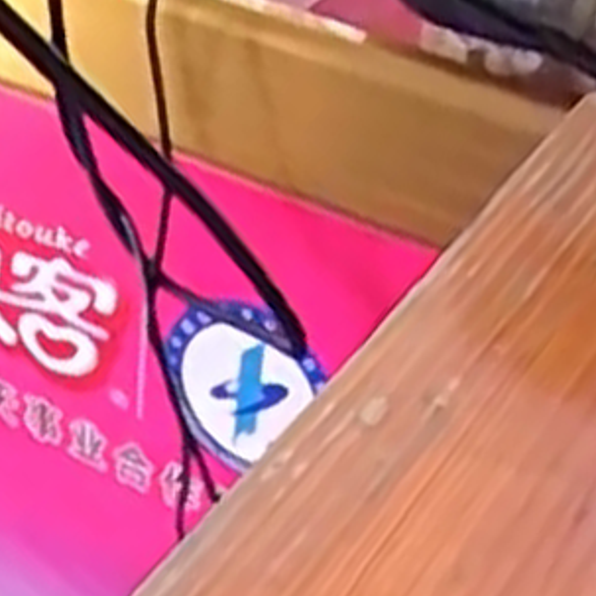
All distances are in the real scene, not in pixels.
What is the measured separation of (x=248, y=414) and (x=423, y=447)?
0.361 meters

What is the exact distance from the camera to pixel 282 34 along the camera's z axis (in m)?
0.569

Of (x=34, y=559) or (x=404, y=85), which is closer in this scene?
(x=404, y=85)

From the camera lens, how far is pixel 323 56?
1.858 feet

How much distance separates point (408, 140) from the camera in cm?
55.6

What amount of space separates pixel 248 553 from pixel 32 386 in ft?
1.564

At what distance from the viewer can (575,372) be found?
1.171 ft

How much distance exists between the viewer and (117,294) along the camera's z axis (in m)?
0.692

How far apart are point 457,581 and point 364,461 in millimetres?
43

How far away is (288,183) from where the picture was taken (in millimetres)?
594

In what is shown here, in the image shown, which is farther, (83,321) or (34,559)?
(34,559)

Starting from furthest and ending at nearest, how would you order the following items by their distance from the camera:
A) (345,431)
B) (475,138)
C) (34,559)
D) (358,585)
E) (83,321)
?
(34,559) → (83,321) → (475,138) → (345,431) → (358,585)

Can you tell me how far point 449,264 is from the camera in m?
0.398

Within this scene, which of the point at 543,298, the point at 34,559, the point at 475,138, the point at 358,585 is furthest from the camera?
the point at 34,559

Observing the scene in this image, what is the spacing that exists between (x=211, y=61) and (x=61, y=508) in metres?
0.293

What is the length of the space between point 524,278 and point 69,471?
0.426 m

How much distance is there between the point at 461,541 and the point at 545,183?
165mm

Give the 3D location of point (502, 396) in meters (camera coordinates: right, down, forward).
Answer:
(0.047, 0.023, 0.348)

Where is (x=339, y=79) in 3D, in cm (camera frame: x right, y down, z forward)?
(1.5, -8.0, 56.2)

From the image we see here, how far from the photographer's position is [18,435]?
0.779m

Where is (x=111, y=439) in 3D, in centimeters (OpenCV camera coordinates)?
(-9.1, 6.9, 73.9)

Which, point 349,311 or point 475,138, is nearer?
point 475,138

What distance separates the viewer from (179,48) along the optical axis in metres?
0.589
